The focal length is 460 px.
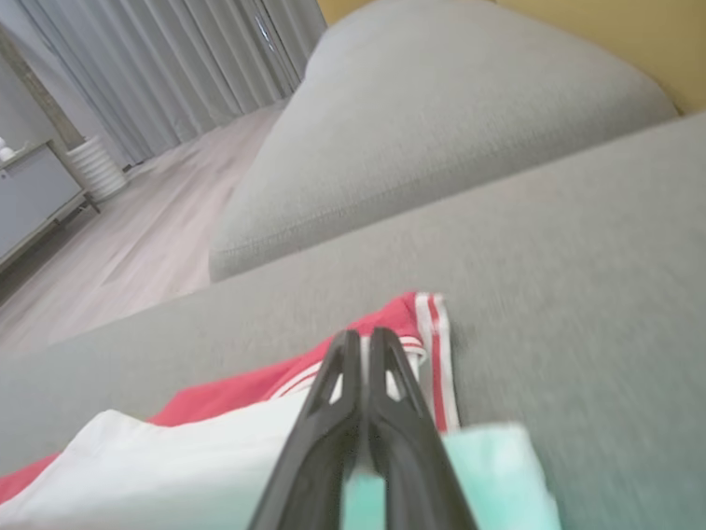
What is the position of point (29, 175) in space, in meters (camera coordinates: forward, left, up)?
(2.485, 1.722, 0.472)

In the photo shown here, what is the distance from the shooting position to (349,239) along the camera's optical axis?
339 mm

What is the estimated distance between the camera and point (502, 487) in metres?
0.126

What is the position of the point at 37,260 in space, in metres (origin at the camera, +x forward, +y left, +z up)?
(2.549, 1.744, 0.022)

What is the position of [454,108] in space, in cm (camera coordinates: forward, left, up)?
(53.2, -11.5, 17.5)

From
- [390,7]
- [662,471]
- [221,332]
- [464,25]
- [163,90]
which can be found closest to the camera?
[662,471]

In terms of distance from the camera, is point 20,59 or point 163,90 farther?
point 163,90

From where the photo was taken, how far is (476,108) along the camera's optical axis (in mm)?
514

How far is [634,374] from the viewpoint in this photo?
15.1 cm

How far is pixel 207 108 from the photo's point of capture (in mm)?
3624

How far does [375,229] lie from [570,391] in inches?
8.16

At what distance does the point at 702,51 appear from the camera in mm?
432

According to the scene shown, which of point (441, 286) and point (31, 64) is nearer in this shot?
point (441, 286)

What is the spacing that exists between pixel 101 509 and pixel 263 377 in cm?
7.8

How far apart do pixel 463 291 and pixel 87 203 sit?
3.442 metres

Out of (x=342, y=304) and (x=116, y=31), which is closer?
(x=342, y=304)

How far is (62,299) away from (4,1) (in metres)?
2.692

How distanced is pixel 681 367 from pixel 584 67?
0.462 metres

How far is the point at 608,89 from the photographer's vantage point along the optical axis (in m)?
0.465

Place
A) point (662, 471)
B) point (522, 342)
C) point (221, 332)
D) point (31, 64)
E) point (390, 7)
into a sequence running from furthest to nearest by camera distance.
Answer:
point (31, 64)
point (390, 7)
point (221, 332)
point (522, 342)
point (662, 471)

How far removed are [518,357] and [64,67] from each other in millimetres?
4277

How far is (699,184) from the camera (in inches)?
8.94

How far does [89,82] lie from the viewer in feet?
11.707
